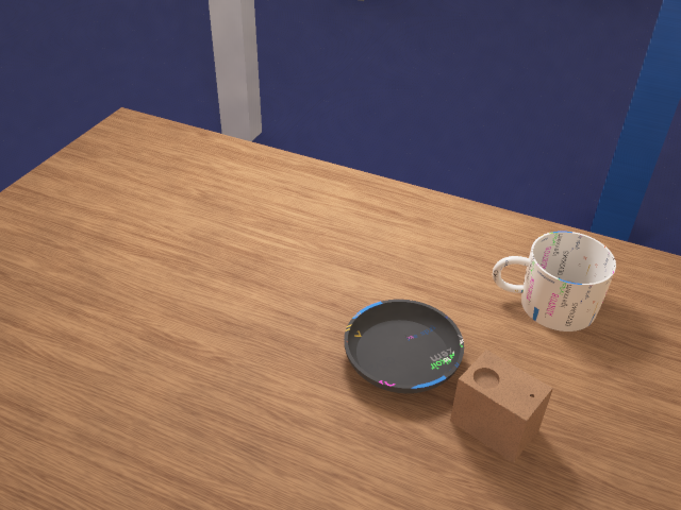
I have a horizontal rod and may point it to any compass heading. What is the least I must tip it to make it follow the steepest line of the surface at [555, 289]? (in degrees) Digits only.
90

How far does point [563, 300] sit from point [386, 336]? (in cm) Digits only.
21

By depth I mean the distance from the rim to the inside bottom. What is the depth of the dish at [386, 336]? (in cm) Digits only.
2

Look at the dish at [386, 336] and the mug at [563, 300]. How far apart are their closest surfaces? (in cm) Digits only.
9

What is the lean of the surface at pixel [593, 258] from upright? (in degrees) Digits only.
1

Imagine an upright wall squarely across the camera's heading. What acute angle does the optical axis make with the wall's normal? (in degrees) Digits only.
41

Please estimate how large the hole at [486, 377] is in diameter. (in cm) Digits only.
3

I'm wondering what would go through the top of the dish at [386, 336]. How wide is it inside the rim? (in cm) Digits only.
13

